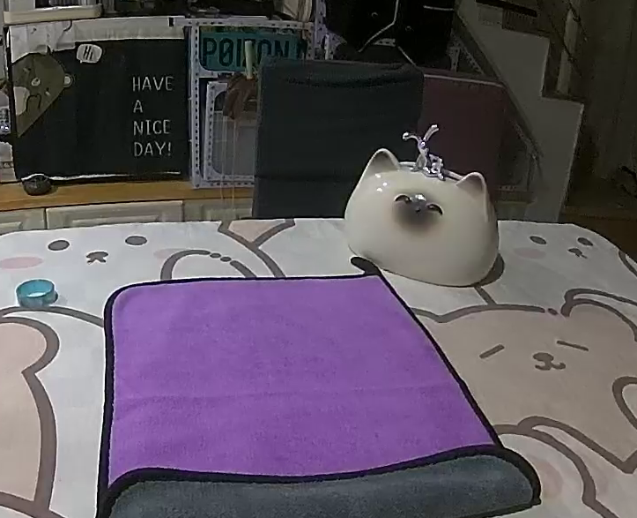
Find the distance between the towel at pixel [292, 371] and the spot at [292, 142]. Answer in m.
0.94 meters.

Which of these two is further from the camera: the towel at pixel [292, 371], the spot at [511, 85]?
The spot at [511, 85].

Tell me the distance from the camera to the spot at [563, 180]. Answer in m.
2.72 meters.

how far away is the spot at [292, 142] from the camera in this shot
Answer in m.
1.41 meters.

